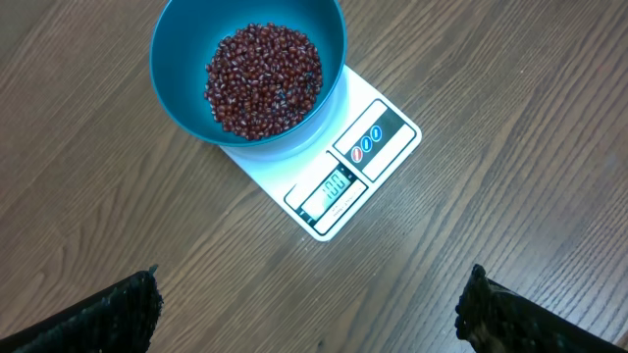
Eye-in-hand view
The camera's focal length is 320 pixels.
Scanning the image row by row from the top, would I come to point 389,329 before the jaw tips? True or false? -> False.
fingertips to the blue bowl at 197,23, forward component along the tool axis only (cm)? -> About 26.4 centimeters.
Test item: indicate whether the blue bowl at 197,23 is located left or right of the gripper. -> I'm going with left.
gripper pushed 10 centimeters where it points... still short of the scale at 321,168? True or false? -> true
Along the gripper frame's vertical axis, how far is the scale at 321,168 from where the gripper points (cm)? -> The gripper should go 6.1 centimeters down.
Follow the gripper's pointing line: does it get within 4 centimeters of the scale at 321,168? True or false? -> false
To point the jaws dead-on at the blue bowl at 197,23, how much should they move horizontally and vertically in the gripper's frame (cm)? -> Shift 11.2 centimeters left and 7.2 centimeters up.
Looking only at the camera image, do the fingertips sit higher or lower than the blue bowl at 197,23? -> The fingertips are lower in the camera image.
